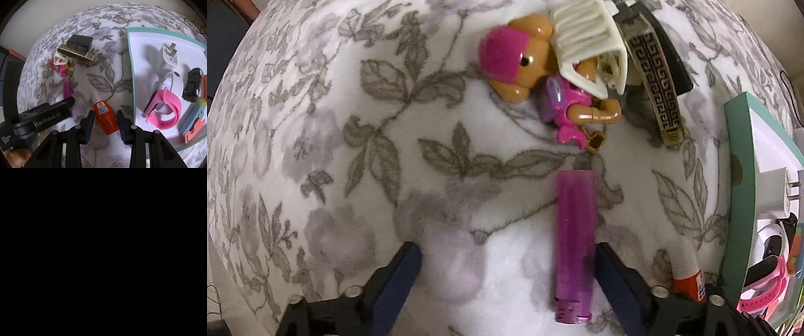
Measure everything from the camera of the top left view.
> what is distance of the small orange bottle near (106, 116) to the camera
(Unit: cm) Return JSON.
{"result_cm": 10.7}
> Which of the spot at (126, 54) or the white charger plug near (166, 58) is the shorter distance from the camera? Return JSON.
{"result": "white charger plug near (166, 58)"}
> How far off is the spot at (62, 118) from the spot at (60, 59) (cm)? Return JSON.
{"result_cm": 13.3}
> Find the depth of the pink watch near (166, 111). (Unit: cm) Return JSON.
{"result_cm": 7.5}
